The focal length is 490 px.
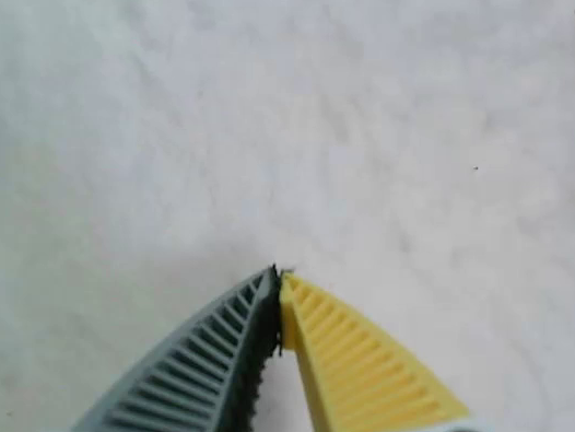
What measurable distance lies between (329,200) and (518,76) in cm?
6.6

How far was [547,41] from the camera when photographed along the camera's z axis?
141 millimetres

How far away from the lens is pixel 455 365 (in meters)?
0.13

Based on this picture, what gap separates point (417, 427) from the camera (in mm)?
82

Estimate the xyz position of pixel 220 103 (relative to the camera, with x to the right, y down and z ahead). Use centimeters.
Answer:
(-2.1, -3.5, 15.5)

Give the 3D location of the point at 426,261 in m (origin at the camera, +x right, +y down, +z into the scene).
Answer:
(0.039, 0.013, 0.138)

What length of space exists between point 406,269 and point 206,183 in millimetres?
65

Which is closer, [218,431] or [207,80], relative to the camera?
[218,431]

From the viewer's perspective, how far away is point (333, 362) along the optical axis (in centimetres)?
9.9

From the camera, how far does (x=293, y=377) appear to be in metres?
0.14

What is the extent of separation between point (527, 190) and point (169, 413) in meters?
0.11

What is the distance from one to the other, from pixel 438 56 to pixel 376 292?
7.3 centimetres

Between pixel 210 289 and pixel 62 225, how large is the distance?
0.05 meters

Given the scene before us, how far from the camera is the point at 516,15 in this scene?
0.470 feet

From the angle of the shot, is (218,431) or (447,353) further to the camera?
(447,353)

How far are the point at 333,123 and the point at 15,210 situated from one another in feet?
0.34

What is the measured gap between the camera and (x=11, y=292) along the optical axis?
0.16 metres

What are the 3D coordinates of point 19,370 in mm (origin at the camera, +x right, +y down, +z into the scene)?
(-79, 46, 153)

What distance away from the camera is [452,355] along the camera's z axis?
0.13 meters

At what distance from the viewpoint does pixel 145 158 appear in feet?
0.51
